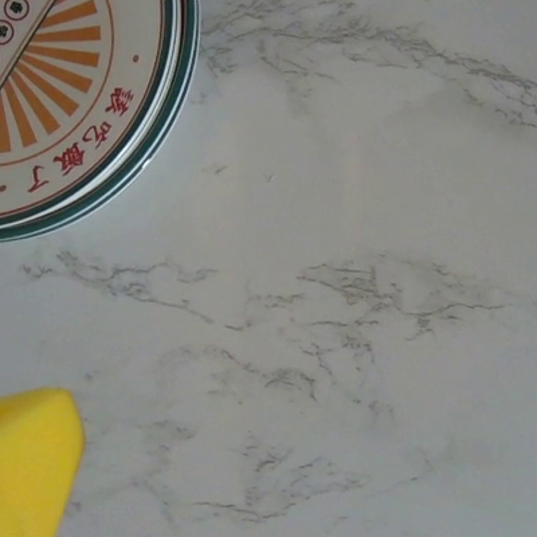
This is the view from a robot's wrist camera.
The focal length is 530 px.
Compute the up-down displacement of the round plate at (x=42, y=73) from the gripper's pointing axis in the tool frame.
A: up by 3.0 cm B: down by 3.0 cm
A
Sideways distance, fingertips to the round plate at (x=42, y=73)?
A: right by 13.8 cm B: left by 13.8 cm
B
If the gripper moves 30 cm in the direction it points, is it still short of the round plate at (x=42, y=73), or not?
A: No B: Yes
A
